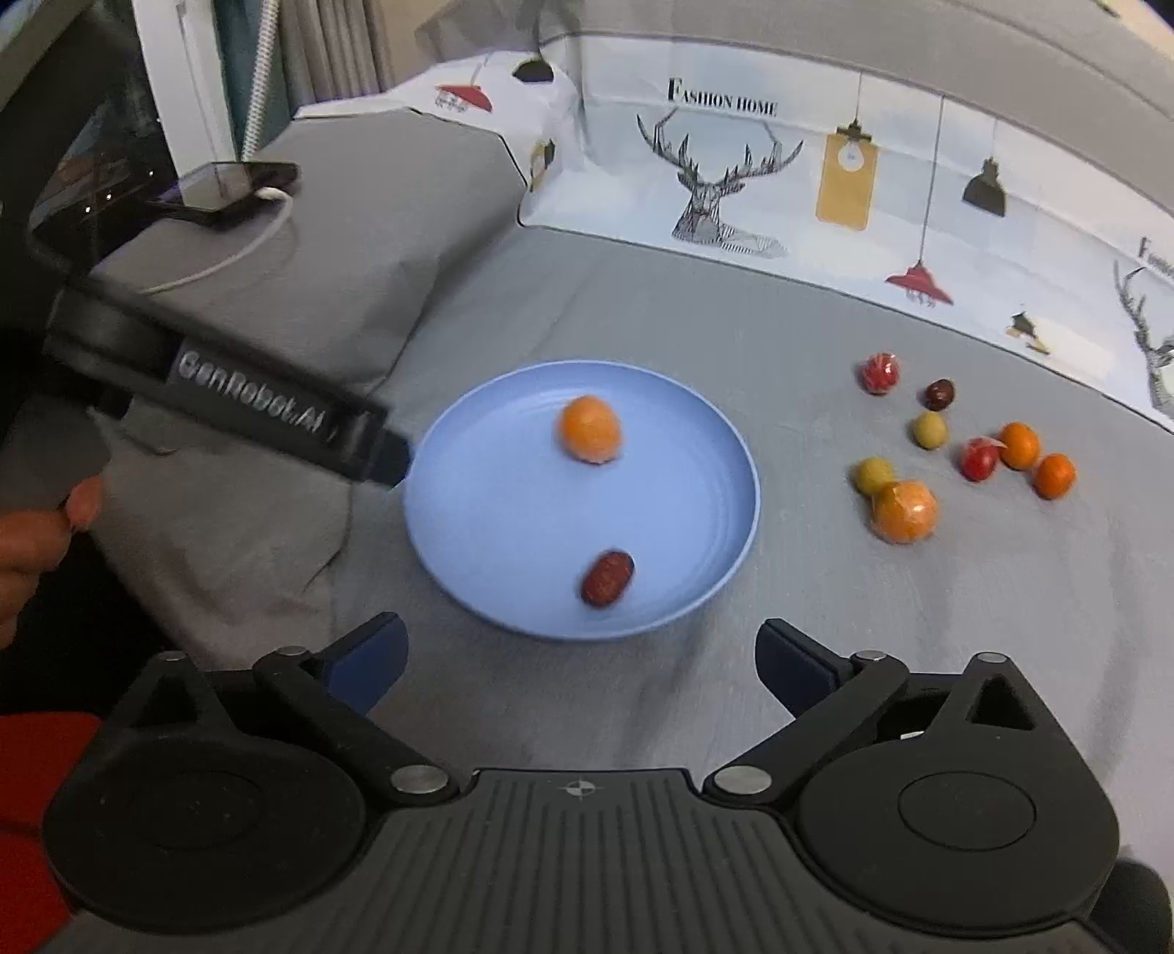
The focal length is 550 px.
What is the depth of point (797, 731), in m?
0.067
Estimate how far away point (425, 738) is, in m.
0.242
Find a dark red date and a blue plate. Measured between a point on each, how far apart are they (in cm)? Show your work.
Dark red date: at (606, 579), depth ≈ 27.3 cm
Blue plate: at (682, 530), depth ≈ 30.7 cm
Difference in the image plane ≈ 4.9 cm
Depth difference = 30.7 - 27.3 = 3.4 cm
Distance = sqrt(difference in the image plane^2 + depth difference^2) = sqrt(4.9^2 + 3.4^2) = 6.0 cm
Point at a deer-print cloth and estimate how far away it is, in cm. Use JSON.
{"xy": [806, 176], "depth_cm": 50.9}
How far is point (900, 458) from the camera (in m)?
0.343
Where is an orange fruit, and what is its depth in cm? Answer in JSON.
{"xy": [590, 428], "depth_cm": 32.5}
